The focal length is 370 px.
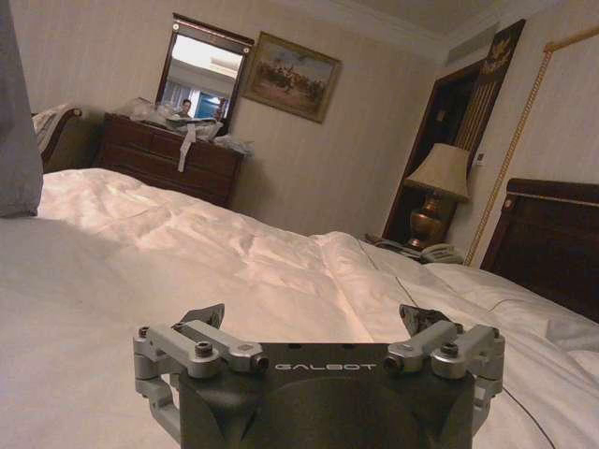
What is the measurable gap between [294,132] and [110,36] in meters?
1.91

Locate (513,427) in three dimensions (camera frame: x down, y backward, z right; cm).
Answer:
(26.3, -47.4, 28.5)

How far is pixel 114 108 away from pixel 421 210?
2.95m

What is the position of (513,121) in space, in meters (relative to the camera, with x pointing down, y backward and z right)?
(-0.664, -2.271, 1.365)

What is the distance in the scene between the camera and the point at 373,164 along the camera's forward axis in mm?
3797

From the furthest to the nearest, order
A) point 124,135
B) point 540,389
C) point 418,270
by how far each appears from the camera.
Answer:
point 124,135, point 418,270, point 540,389

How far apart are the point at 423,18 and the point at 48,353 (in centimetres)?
388.1

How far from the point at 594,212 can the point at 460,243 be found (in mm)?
989

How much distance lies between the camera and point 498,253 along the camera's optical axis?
199.0 centimetres

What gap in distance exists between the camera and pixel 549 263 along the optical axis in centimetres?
165.3

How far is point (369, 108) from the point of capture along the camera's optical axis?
3.69 m

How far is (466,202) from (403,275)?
59.22 inches

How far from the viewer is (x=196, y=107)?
3494mm

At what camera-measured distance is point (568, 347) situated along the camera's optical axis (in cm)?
114.5

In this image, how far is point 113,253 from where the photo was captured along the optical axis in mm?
771

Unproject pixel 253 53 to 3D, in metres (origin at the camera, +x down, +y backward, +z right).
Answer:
(-1.658, -3.483, -0.400)

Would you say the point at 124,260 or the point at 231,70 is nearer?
the point at 124,260

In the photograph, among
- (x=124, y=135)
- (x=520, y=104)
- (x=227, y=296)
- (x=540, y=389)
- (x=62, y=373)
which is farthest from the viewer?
(x=124, y=135)

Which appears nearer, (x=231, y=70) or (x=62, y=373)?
(x=62, y=373)

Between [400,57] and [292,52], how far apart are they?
107.2 centimetres

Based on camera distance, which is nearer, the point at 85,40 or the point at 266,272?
the point at 266,272

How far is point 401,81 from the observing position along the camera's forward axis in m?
3.66

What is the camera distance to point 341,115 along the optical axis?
144.65 inches
